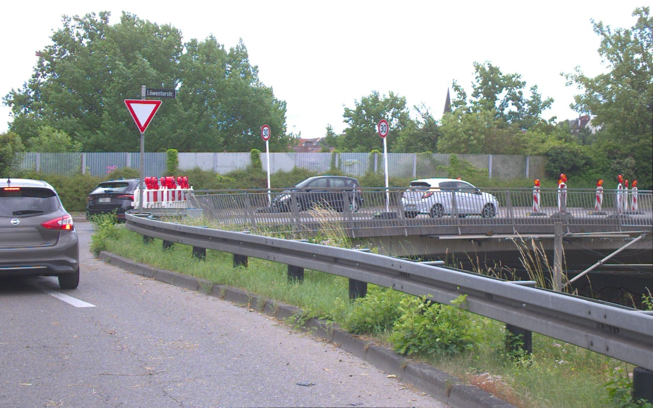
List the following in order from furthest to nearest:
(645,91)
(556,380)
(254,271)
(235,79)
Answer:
(235,79) > (645,91) > (254,271) > (556,380)

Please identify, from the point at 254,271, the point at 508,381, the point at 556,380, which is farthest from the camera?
the point at 254,271

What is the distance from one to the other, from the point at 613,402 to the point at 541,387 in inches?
21.1

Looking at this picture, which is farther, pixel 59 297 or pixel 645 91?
pixel 645 91

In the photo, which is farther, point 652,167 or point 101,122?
point 101,122

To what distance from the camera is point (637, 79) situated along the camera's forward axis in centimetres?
5803

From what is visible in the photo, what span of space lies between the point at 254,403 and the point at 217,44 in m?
70.3

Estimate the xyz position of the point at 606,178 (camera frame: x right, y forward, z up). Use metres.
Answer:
(13.92, 57.37, 1.05)

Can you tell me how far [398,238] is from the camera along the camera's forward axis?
37234 millimetres

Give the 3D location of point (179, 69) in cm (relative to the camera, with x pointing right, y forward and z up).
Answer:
(-918, 7401, 824)

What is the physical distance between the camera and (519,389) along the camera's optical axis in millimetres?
7677

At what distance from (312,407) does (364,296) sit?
4798mm

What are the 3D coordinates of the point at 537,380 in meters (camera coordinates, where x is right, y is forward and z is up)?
(1.47, 8.05, -1.24)

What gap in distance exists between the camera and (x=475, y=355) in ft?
29.5

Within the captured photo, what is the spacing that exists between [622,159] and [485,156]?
7300 millimetres

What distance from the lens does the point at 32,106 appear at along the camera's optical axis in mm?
73543

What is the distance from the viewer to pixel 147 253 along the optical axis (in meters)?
19.1

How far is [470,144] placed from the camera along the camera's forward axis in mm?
58044

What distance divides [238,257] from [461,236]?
1860 cm

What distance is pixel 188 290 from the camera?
1573cm

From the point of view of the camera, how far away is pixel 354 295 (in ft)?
40.1

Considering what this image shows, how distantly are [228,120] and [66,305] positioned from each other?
57.4 m

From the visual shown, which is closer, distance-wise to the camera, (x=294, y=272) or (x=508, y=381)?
(x=508, y=381)
